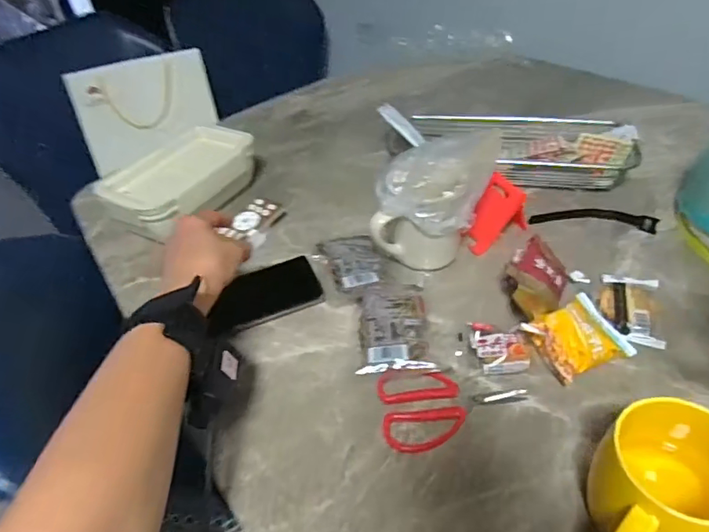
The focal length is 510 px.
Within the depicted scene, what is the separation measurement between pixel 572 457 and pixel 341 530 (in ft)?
0.606

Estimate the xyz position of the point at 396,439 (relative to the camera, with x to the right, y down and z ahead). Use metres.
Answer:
(0.034, 0.142, 0.420)

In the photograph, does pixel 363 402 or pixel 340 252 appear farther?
pixel 340 252

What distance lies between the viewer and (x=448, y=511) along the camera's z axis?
37.5 cm

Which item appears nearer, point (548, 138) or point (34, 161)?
point (548, 138)

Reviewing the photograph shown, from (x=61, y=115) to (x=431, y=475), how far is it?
1.092m

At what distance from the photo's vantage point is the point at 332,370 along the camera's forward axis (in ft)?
1.550

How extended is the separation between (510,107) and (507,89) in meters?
0.049

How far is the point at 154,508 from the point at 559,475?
287 millimetres

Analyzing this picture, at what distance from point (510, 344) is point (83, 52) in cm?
110.2

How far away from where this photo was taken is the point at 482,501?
1.245ft

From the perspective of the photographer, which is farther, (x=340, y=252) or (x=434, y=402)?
(x=340, y=252)

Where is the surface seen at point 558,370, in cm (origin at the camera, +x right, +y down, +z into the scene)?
(17.2, 8.8, 43.3)

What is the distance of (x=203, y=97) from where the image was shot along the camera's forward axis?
109.2 cm

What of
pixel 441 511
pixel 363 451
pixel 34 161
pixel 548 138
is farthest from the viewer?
pixel 34 161

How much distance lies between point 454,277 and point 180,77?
0.797m

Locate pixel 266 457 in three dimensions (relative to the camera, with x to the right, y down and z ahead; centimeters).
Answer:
(-7.1, 15.4, 41.5)

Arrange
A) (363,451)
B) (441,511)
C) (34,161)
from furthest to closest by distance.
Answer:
(34,161) > (363,451) > (441,511)

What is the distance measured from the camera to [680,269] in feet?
1.717

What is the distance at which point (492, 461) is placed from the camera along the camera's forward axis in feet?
1.311

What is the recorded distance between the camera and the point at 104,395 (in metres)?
0.290

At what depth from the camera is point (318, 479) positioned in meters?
0.399

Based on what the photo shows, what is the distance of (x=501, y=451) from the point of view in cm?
40.5
